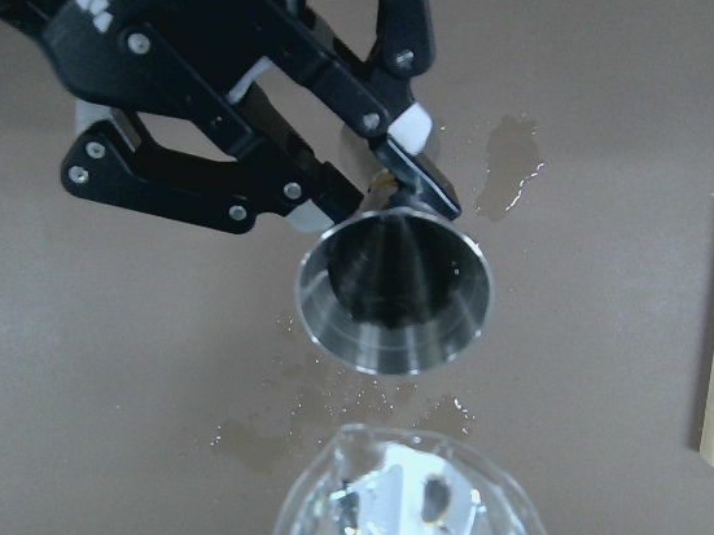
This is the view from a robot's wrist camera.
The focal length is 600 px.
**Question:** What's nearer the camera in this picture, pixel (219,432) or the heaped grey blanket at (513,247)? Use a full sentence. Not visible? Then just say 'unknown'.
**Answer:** unknown

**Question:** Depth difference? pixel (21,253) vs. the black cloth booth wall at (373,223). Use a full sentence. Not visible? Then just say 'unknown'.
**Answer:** unknown

